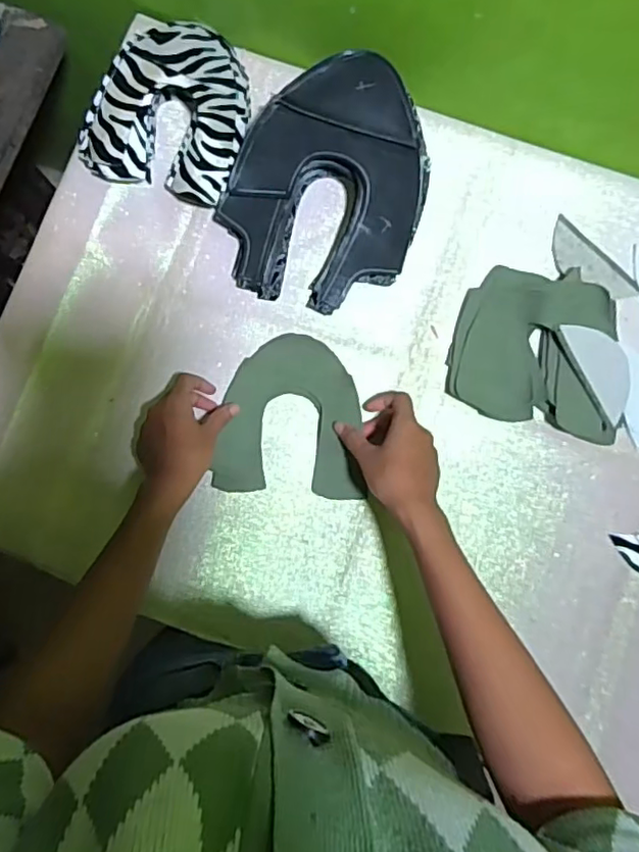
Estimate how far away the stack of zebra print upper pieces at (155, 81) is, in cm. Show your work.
Endpoints: (191, 22), (137, 184)
Actual size ≈ 17.9 cm
Size in pixels = √((191 − 137)² + (184 − 22)²) = 171 px
Focal length ≈ 610 px
Depth = focal length × actual size / size in pixels = 610 × 17.9 / 171 = 63.9 cm
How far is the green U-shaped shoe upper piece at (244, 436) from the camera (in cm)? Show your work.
Endpoints: (314, 338), (314, 493)
Actual size ≈ 16.0 cm
Size in pixels = 493 − 338 = 155 px
Depth = focal length × actual size / size in pixels = 610 × 16.0 / 155 = 63.0 cm
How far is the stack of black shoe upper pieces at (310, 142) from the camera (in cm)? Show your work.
Endpoints: (330, 57), (330, 314)
Actual size ≈ 25.6 cm
Size in pixels = 314 − 57 = 257 px
Depth = focal length × actual size / size in pixels = 610 × 25.6 / 257 = 60.8 cm
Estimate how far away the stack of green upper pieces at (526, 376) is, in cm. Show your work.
Endpoints: (508, 267), (508, 423)
Actual size ≈ 15.4 cm
Size in pixels = 423 − 267 = 156 px
Depth = focal length × actual size / size in pixels = 610 × 15.4 / 156 = 60.2 cm
